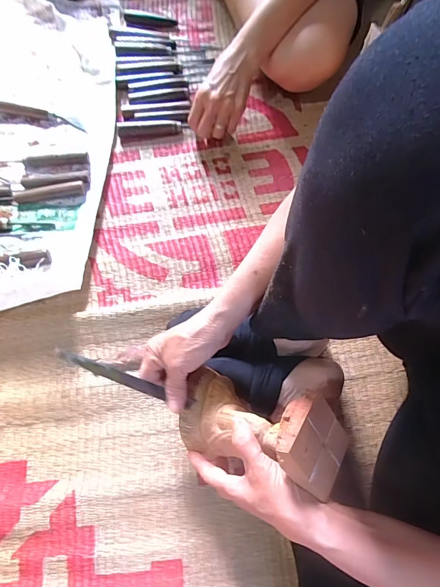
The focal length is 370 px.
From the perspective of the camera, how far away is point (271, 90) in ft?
2.252

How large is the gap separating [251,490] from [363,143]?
0.992 ft

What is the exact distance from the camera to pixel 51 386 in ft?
1.634

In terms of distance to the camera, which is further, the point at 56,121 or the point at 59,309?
the point at 56,121

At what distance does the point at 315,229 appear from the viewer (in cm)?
19.4

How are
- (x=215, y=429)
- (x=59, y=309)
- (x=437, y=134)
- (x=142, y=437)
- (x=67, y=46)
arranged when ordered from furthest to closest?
(x=67, y=46), (x=59, y=309), (x=142, y=437), (x=215, y=429), (x=437, y=134)

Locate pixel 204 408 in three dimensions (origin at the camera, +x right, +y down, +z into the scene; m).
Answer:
(-0.017, 0.132, 0.409)

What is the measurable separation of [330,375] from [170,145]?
0.457 metres

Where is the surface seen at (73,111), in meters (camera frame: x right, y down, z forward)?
(-0.249, -0.305, 0.652)

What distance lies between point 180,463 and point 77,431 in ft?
0.484

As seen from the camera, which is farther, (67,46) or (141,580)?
(67,46)

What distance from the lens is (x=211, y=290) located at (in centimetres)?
55.7

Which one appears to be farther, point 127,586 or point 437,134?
point 127,586

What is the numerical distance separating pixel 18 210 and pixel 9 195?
30 millimetres

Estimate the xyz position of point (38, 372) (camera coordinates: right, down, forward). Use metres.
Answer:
(-0.257, 0.114, 0.508)

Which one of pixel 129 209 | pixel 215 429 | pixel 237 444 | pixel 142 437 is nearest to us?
pixel 237 444

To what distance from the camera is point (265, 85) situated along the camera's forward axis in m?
0.682

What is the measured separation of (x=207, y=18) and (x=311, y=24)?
0.870 ft

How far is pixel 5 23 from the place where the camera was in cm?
70.8

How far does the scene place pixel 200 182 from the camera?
2.052ft

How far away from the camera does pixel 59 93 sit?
2.156 ft

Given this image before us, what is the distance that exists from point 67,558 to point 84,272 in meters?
0.382

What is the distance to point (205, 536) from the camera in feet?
1.455
